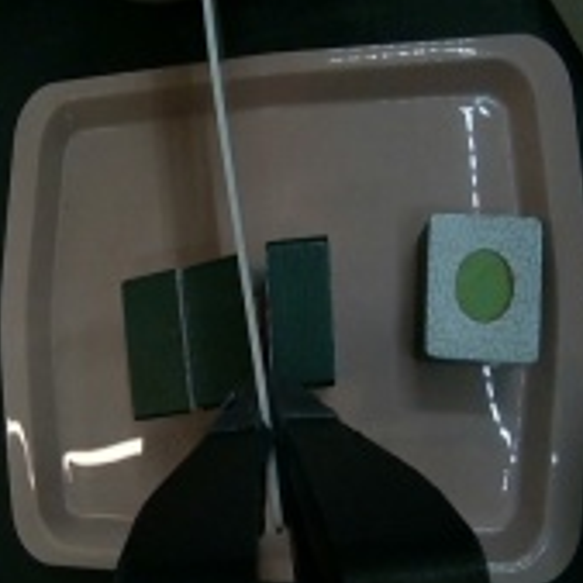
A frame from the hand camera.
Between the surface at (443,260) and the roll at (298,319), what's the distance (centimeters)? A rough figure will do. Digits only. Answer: 5
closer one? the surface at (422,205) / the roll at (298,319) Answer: roll at (298,319)
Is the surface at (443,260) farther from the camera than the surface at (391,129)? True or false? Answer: false
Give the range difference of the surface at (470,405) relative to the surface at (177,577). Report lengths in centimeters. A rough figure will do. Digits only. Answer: 13
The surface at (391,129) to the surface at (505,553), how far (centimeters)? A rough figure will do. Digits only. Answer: 12
